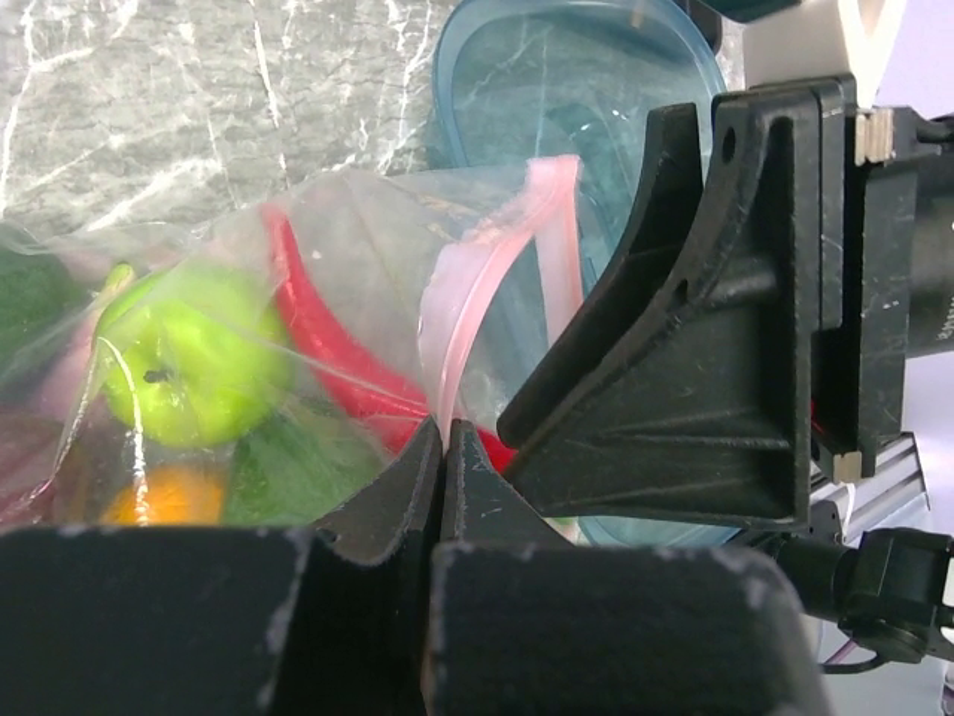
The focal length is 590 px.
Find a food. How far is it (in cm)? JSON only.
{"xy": [190, 342], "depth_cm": 23.8}
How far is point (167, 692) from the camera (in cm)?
2.8
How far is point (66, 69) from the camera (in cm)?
28.4
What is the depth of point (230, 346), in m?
0.242
